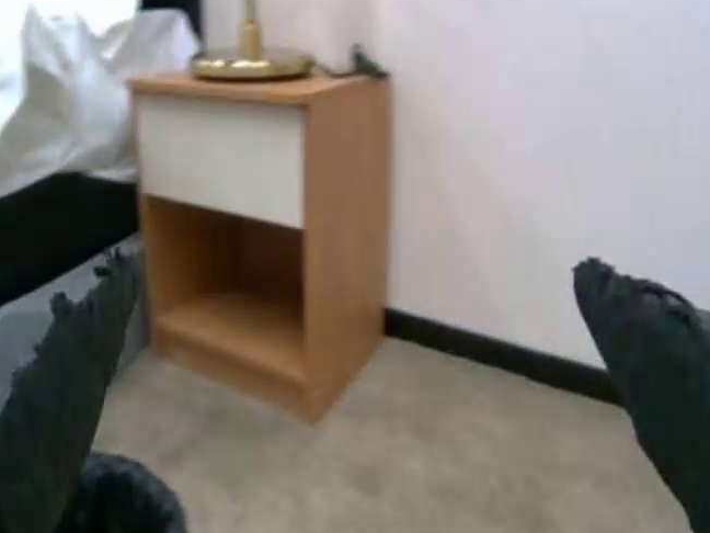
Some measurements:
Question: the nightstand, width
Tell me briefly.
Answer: Something like 492 millimetres.

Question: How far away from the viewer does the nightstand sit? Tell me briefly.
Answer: Maybe 885 millimetres.

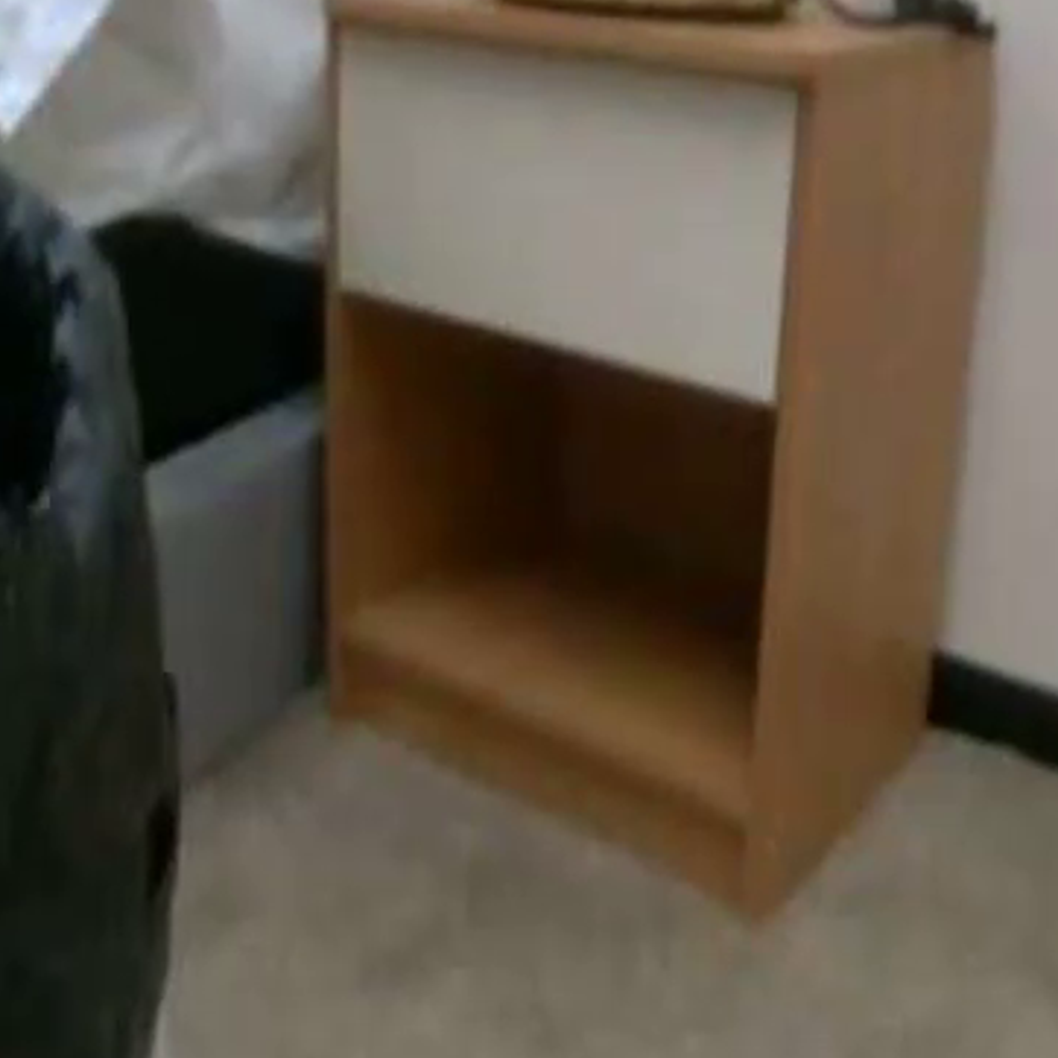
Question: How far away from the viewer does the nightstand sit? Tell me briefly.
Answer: Maybe 920 millimetres.

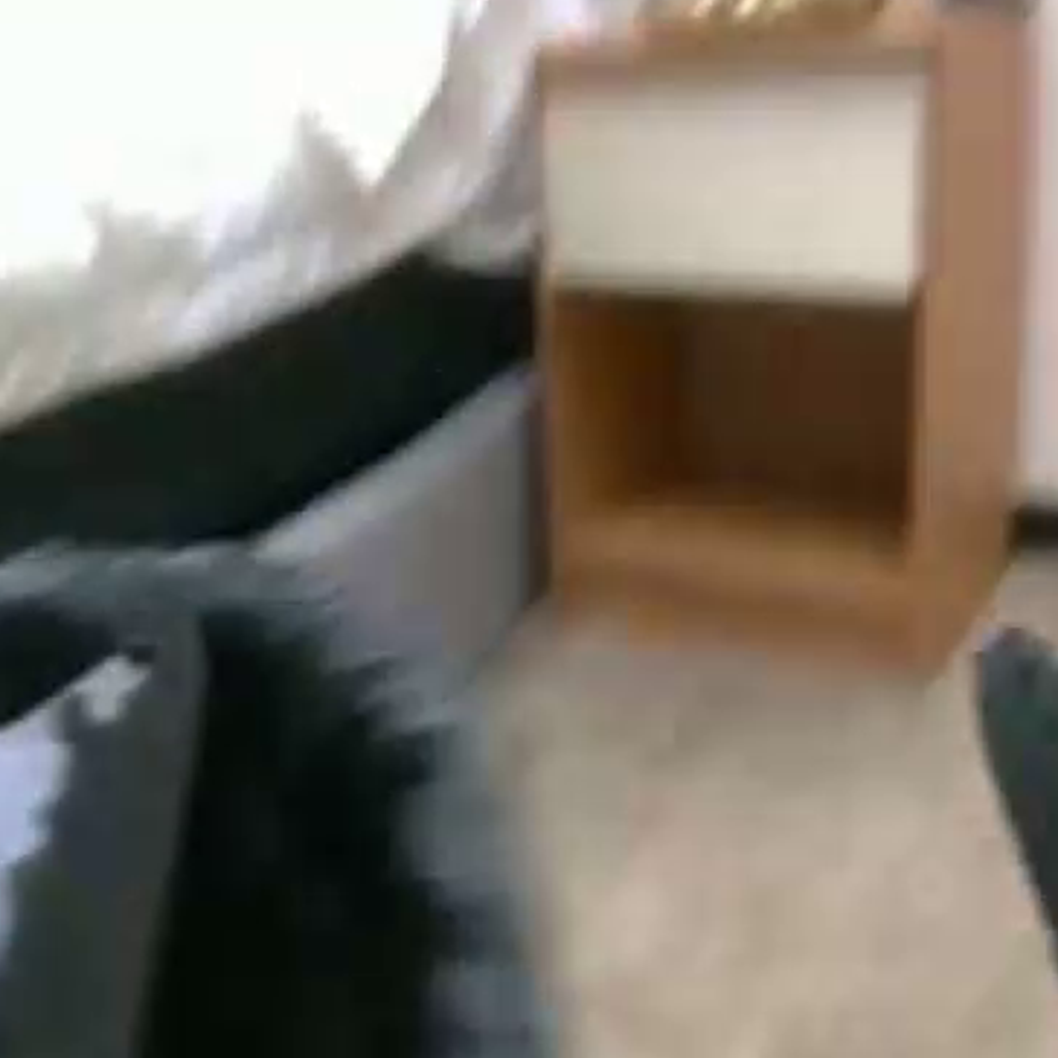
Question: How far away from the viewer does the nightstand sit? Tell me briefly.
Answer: Maybe 1257 millimetres.

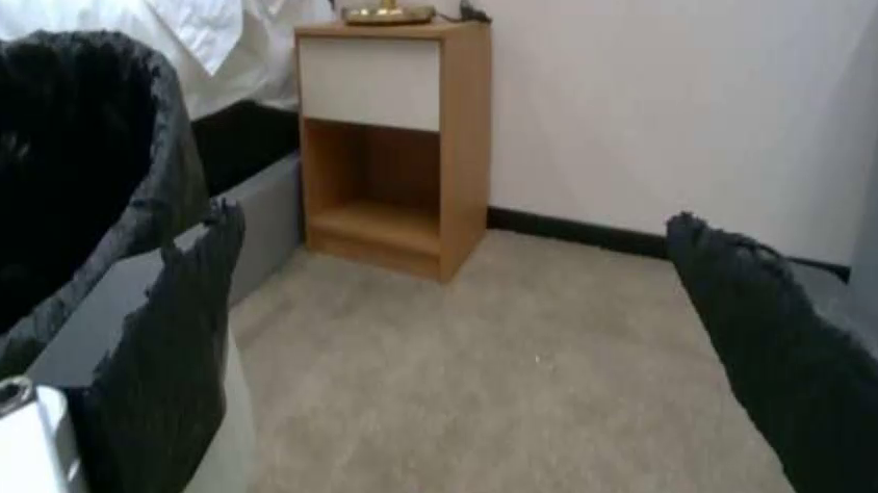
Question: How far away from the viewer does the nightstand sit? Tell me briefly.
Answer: Maybe 1137 millimetres.

